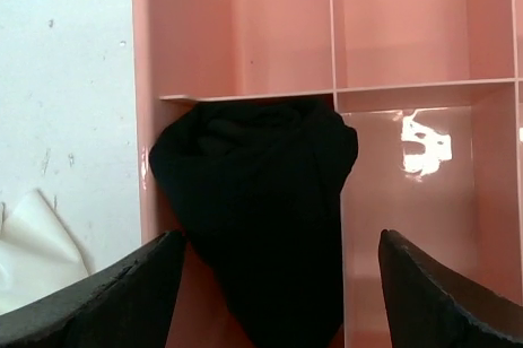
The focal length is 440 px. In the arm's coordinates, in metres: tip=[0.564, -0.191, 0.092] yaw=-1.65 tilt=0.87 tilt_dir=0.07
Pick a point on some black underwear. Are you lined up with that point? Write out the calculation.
Black underwear: at (261, 216)
Where the gripper would land if it went straight down: (282, 235)
Error right in the picture ≈ -0.006 m
Error up in the picture ≈ 0.008 m
Picture right, in the arm's axes = (cos(yaw), sin(yaw)) = (cos(-1.65), sin(-1.65)) = (-0.079, -0.997)
Picture up, in the arm's axes = (-sin(yaw), cos(yaw)) = (0.997, -0.079)
Move = error right × picture right + error up × picture up = -0.006 × (-0.079, -0.997) + 0.008 × (0.997, -0.079) = (0.008, 0.005) m
Target = tip + move = (0.564, -0.191) + (0.008, 0.005) = (0.572, -0.186) m
Distance to move = √(0.008² + 0.005²) = 0.009 m
Lined up (within 0.02 m)? 0.009 < 0.02, so yes
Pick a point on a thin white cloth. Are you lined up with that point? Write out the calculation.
Thin white cloth: at (6, 250)
Where the gripper would land if it went straight down: (282, 235)
Error right in the picture ≈ -0.164 m
Error up in the picture ≈ -0.021 m
Picture right, in the arm's axes = (cos(yaw), sin(yaw)) = (cos(-1.65), sin(-1.65)) = (-0.079, -0.997)
Picture up, in the arm's axes = (-sin(yaw), cos(yaw)) = (0.997, -0.079)
Move = error right × picture right + error up × picture up = -0.164 × (-0.079, -0.997) + (-0.021) × (0.997, -0.079) = (-0.008, 0.165) m
Target = tip + move = (0.564, -0.191) + (-0.008, 0.165) = (0.556, -0.026) m
Distance to move = √((-0.008)² + 0.165²) = 0.165 m
Lined up (within 0.02 m)? 0.165 ≥ 0.02, so no
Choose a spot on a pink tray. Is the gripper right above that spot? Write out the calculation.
Pink tray: at (147, 58)
Where the gripper would land if it went straight down: (282, 235)
Error right in the picture ≈ -0.044 m
Error up in the picture ≈ 0.060 m
Picture right, in the arm's axes = (cos(yaw), sin(yaw)) = (cos(-1.65), sin(-1.65)) = (-0.079, -0.997)
Picture up, in the arm's axes = (-sin(yaw), cos(yaw)) = (0.997, -0.079)
Move = error right × picture right + error up × picture up = -0.044 × (-0.079, -0.997) + 0.060 × (0.997, -0.079) = (0.063, 0.039) m
Target = tip + move = (0.564, -0.191) + (0.063, 0.039) = (0.627, -0.152) m
Distance to move = √(0.063² + 0.039²) = 0.074 m
Lined up (within 0.02 m)? 0.074 ≥ 0.02, so no
